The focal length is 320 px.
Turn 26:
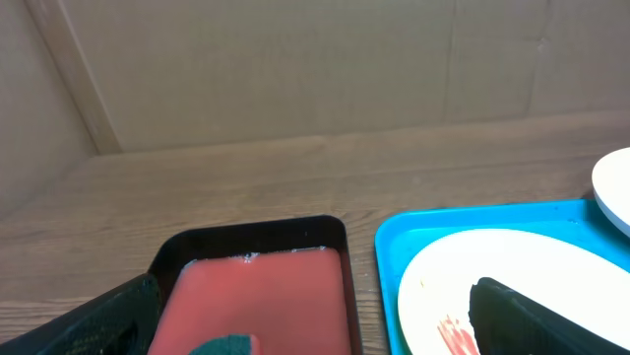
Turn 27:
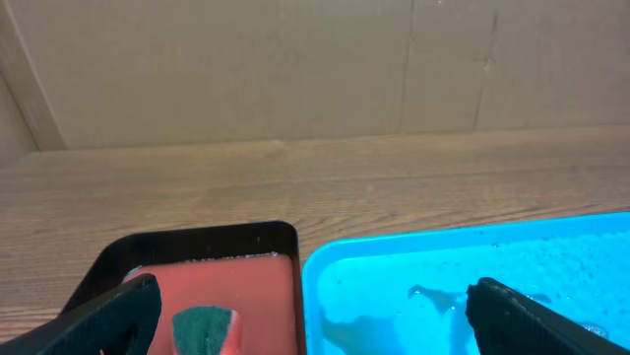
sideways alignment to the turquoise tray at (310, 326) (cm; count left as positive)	0.4
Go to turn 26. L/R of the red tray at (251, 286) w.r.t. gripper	left
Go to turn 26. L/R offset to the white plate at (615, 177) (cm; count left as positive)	-32.5
